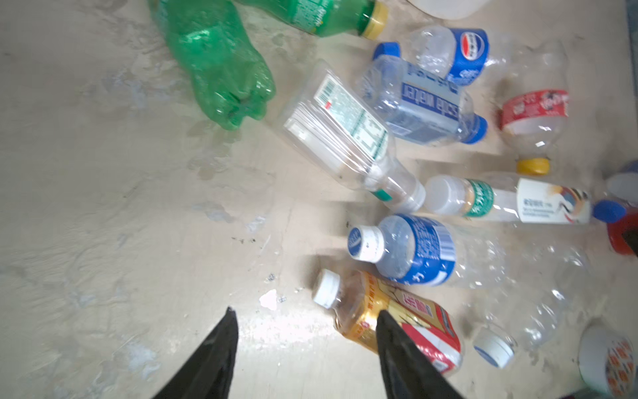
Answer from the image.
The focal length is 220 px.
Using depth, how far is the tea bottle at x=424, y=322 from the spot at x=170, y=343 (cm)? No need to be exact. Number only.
22
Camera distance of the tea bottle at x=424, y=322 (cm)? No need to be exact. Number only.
19
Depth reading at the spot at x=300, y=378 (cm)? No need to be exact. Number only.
22
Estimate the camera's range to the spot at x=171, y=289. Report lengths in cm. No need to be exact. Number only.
19
